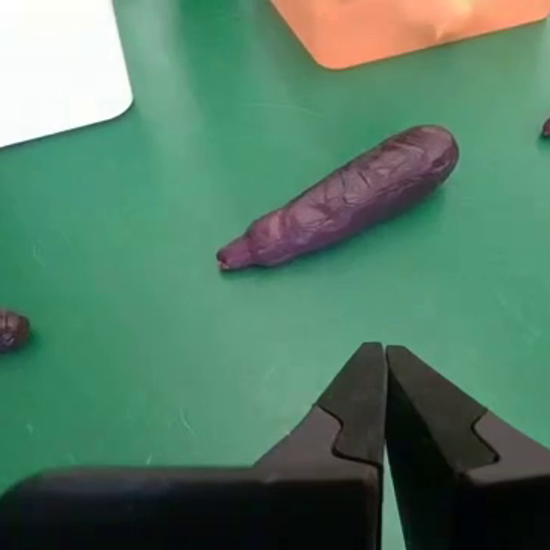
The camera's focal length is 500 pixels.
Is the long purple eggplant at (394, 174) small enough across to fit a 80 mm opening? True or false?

true

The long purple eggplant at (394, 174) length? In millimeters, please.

154

